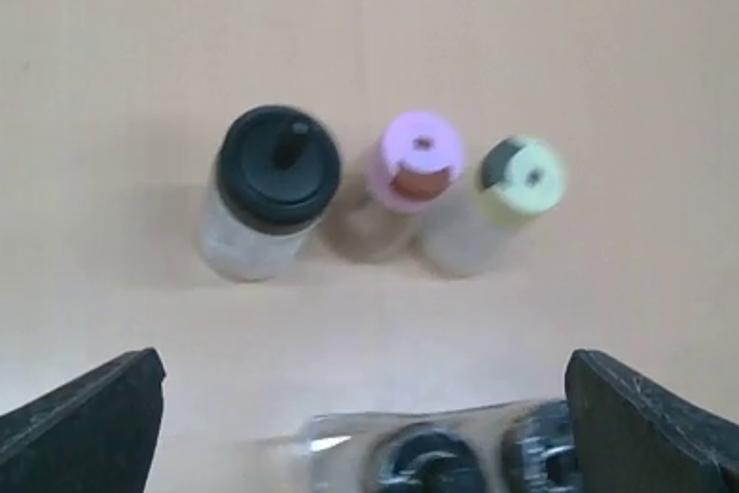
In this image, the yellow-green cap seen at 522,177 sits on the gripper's right.
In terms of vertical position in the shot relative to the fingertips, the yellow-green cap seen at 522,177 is further up.
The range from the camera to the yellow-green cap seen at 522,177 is 409 millimetres.
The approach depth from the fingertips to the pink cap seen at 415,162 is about 212 millimetres.
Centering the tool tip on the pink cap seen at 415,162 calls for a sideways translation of 18 millimetres to the right.
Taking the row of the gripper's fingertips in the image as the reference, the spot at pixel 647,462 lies below it.
